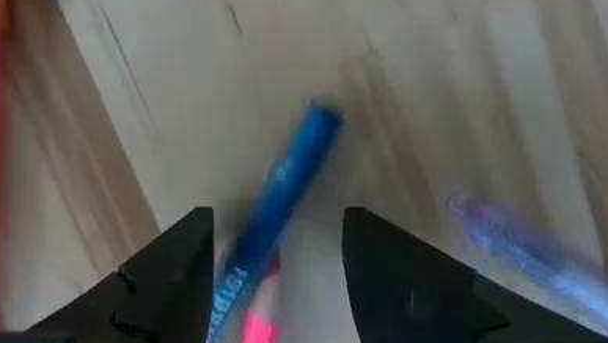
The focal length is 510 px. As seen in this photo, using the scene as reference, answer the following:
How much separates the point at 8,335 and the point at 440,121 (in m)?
0.093

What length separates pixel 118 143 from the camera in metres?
0.107

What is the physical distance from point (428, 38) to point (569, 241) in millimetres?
55

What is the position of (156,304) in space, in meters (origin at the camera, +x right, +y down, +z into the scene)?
(-0.019, 0.017, 0.064)

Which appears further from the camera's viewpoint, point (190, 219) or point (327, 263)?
point (327, 263)

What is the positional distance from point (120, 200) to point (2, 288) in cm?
3.8

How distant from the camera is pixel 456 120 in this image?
0.362ft

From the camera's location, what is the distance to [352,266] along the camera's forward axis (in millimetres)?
99

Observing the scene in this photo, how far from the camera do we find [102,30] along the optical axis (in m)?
0.101

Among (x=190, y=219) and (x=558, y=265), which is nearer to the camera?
(x=190, y=219)

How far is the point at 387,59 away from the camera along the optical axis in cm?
10.6

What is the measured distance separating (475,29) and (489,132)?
0.85 inches

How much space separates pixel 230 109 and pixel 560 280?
79 millimetres

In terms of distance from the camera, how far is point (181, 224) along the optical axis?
0.305 feet

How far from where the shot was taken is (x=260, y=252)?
111 millimetres

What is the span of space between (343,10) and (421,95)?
0.078 feet

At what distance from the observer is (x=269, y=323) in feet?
0.386

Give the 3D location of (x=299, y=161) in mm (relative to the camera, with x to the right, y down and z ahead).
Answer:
(-1, -2, 106)

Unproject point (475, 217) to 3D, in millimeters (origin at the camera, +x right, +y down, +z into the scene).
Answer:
(36, 10, 116)

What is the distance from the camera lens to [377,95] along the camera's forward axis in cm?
10.8
